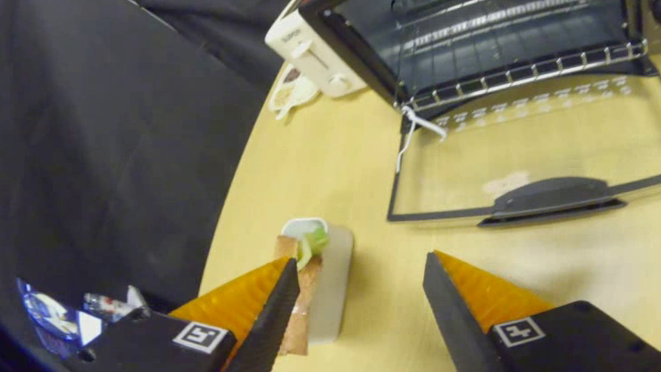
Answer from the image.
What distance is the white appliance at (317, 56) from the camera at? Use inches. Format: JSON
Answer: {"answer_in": 13.6}
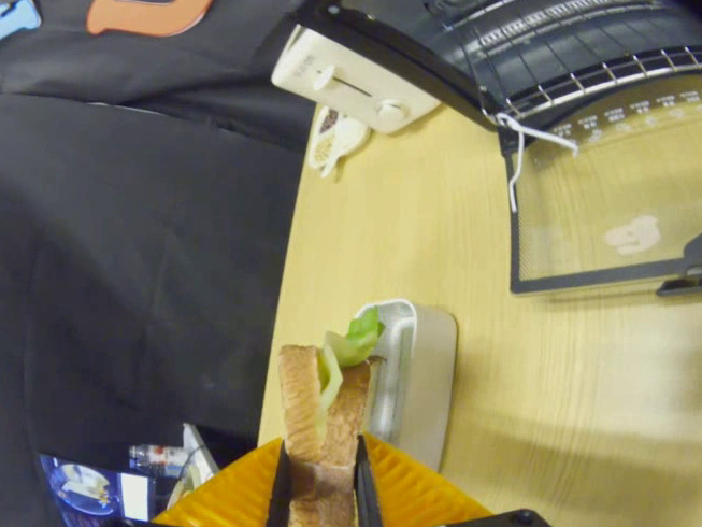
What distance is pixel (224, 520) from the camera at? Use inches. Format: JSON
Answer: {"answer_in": 2.5}
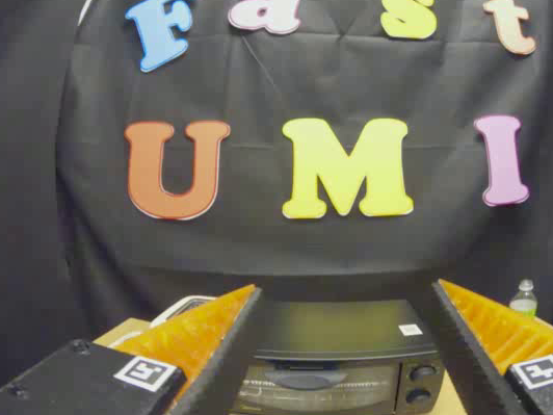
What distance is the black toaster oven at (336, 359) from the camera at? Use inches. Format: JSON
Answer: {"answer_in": 15.9}
